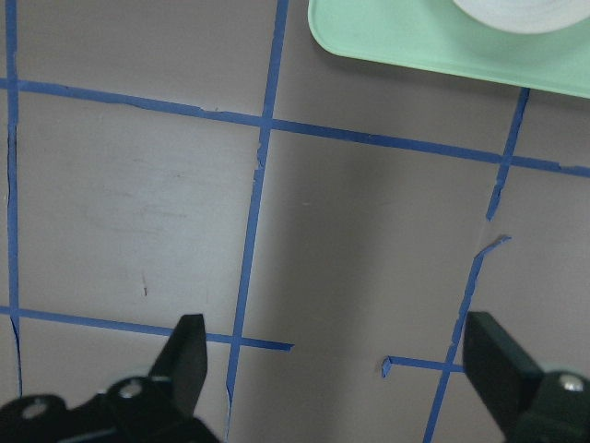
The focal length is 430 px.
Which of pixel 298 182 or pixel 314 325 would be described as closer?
pixel 298 182

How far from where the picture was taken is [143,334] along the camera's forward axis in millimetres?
464

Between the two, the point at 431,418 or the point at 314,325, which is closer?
the point at 314,325

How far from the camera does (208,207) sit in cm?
42.8

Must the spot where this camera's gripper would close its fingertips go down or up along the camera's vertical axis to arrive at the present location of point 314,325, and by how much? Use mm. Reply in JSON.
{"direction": "down", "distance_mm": 75}

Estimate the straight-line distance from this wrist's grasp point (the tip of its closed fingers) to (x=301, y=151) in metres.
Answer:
0.277

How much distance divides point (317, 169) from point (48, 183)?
10.31 inches

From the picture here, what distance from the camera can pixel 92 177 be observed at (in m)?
0.418

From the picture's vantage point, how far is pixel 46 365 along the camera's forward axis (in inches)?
18.62

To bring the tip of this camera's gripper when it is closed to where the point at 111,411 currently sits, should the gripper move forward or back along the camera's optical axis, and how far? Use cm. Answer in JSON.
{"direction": "back", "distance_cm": 6.7}

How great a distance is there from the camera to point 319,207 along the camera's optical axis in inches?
16.95

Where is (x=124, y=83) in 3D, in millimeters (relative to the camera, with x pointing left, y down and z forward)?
(164, -126, 397)

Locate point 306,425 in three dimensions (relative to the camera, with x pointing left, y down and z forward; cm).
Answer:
(-0.4, 23.8, 49.9)

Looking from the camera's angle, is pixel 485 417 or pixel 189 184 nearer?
pixel 189 184

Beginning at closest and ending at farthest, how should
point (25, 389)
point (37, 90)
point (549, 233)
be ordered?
point (37, 90) → point (549, 233) → point (25, 389)

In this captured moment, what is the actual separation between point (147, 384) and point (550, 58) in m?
0.435

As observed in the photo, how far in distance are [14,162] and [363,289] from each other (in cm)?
36.7

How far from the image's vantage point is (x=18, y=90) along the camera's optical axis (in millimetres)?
397

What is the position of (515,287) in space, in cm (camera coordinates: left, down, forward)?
(-22.6, 7.1, 45.6)

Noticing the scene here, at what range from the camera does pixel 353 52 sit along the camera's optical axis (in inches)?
15.31

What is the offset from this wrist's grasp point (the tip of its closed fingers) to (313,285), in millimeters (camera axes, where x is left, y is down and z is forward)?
(0, 30, 293)

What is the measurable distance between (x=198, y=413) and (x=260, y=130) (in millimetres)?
326

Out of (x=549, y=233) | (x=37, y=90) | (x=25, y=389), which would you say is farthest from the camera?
(x=25, y=389)

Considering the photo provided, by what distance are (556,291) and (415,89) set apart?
264 mm

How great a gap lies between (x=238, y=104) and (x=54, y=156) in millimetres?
183

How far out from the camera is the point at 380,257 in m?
0.445

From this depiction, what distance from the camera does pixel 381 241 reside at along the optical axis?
441mm
